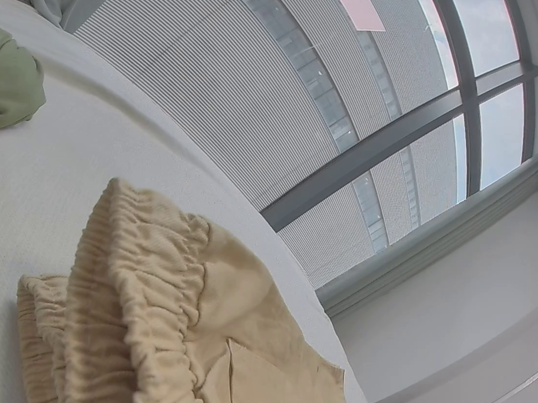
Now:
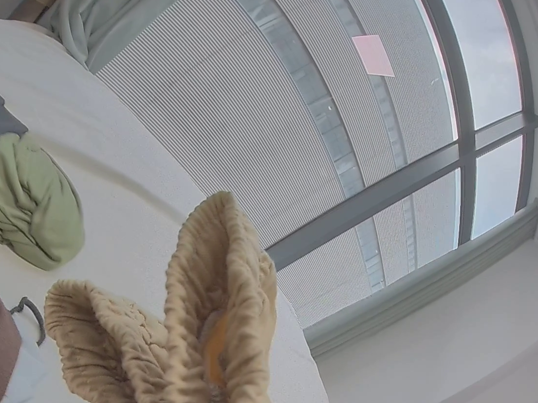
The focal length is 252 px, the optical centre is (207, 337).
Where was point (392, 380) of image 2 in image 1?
[406, 341]
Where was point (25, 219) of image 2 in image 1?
out of view
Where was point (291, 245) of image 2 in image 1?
[287, 205]
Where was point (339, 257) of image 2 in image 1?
[340, 214]
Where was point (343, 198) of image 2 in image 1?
[339, 151]
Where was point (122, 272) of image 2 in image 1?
[96, 159]
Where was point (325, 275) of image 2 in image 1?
[328, 235]
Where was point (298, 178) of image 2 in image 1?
[290, 132]
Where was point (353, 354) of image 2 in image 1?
[363, 318]
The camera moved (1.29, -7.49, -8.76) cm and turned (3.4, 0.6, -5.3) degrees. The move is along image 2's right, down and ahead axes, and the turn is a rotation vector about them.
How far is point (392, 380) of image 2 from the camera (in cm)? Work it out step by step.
Same point in image 1: (406, 341)
Lens distortion: too large to triangulate
Estimated depth ≈ 169.8 cm
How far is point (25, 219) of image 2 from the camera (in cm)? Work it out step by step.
Same point in image 1: out of view, so can't triangulate
Estimated depth ≈ 15.6 cm
